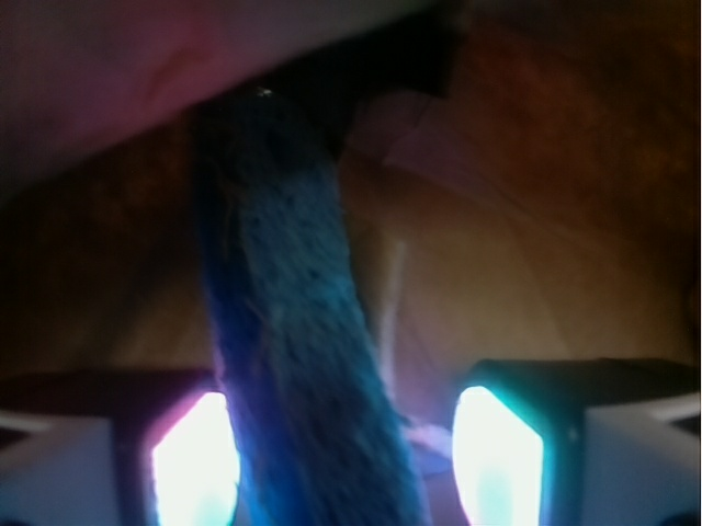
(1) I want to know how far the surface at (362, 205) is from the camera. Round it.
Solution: about 3 inches
